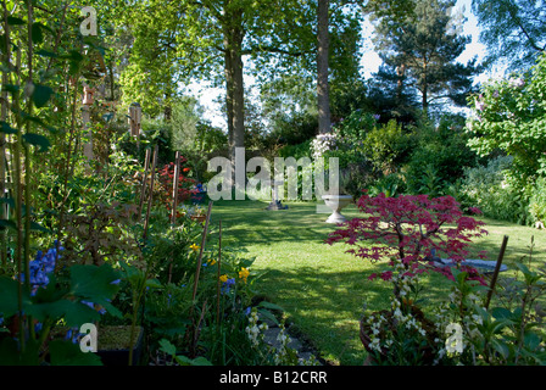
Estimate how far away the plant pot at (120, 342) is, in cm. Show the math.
Edges: (97, 345), (143, 345)
Real span ≈ 17.6 cm
Span in the image = 143 - 97 = 46 px
Focal length ≈ 370 px
Distance = focal length · real span / span in the image = 370 · 17.6 / 46 = 141.6 cm
